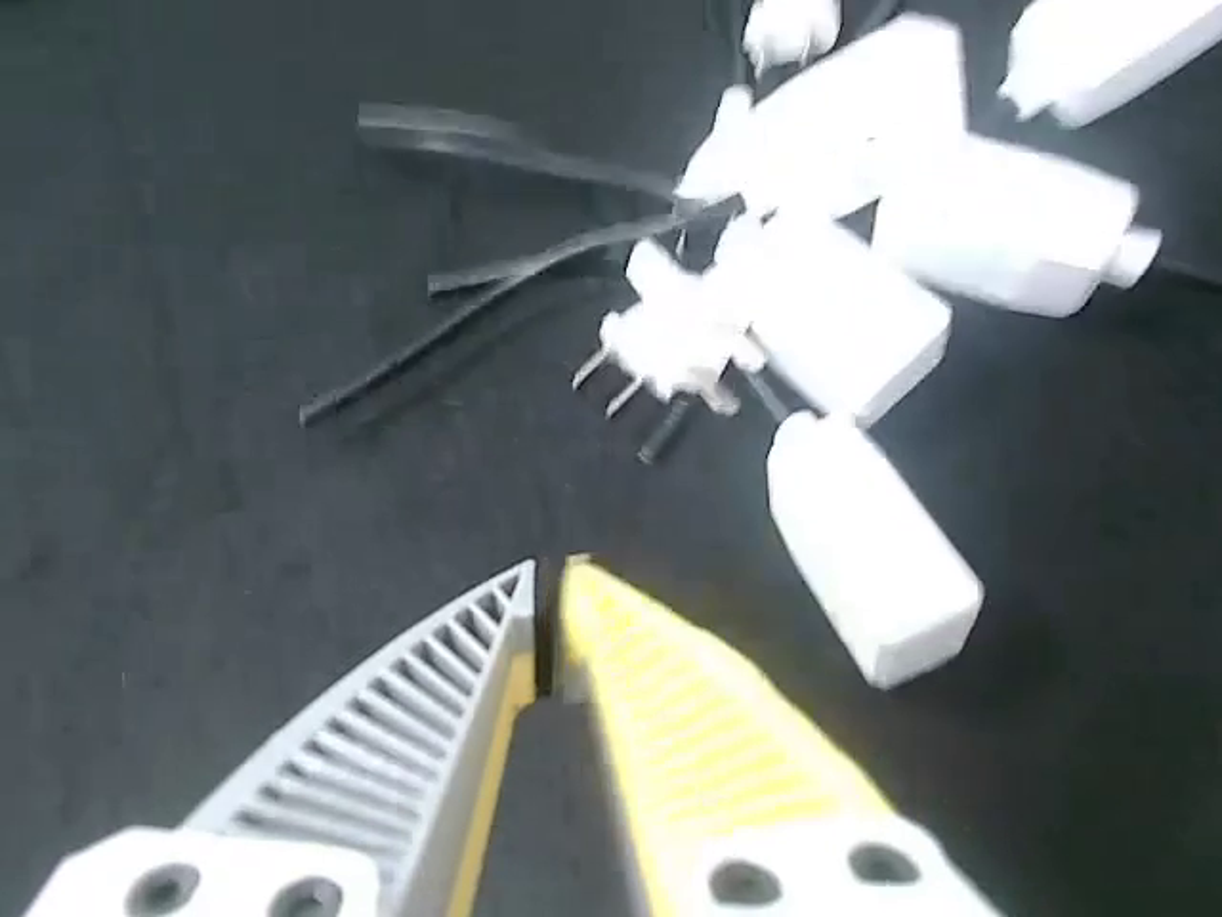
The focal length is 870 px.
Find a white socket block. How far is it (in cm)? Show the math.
Pixel: (892, 583)
Edges: (789, 419), (942, 662)
Size in the image = √((942 − 789)² + (662 − 419)²) = 287 px
True size ≈ 5.6 cm
Depth = focal length × true size / size in the image = 870 × 5.6 / 287 = 17.0 cm
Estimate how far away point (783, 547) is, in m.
0.196
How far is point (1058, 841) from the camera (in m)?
0.164
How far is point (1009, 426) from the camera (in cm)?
19.3
